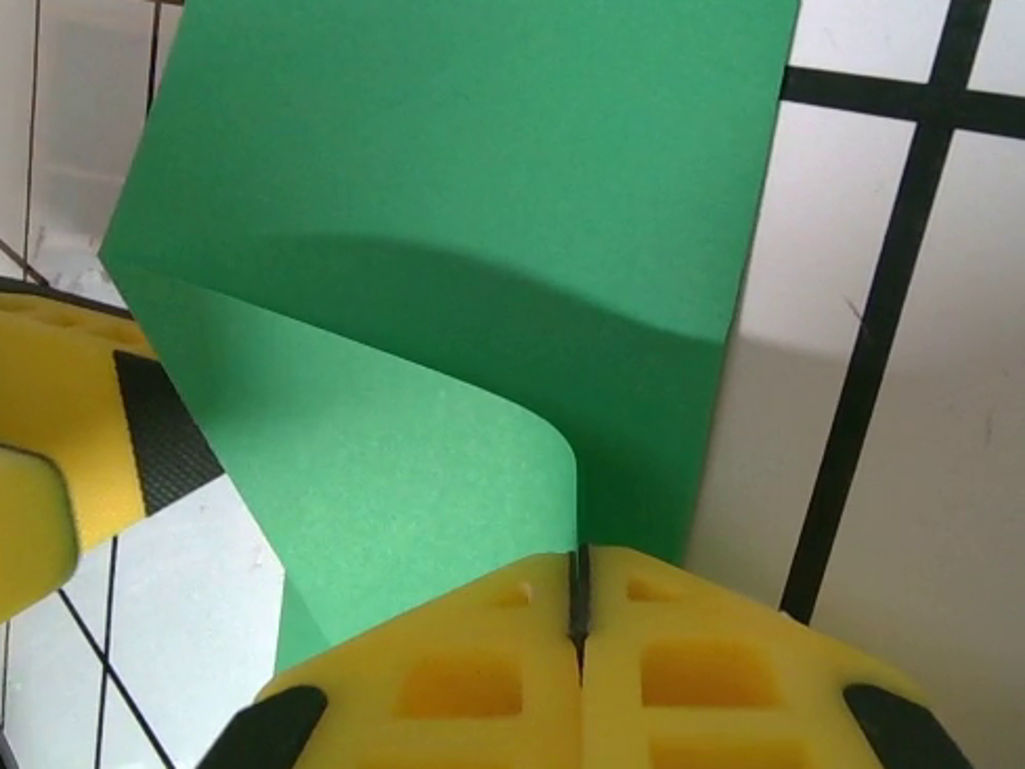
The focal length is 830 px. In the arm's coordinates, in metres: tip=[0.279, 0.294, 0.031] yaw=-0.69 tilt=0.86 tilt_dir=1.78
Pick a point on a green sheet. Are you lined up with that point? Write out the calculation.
Green sheet: at (449, 168)
Where the gripper would land if it went straight down: (678, 562)
Offset right in the picture ≈ -0.037 m
Offset up in the picture ≈ 0.055 m
Picture right, in the arm's axes = (cos(yaw), sin(yaw)) = (cos(-0.69), sin(-0.69)) = (0.771, -0.637)
Picture up, in the arm's axes = (-sin(yaw), cos(yaw)) = (0.637, 0.771)
Move = offset right × picture right + offset up × picture up = -0.037 × (0.771, -0.637) + 0.055 × (0.637, 0.771) = (0.007, 0.066) m
Target = tip + move = (0.279, 0.294) + (0.007, 0.066) = (0.286, 0.360) m
Length of the move = √(0.007² + 0.066²) = 0.066 m
Lined up (within 0.02 m)? 0.066 ≥ 0.02, so no
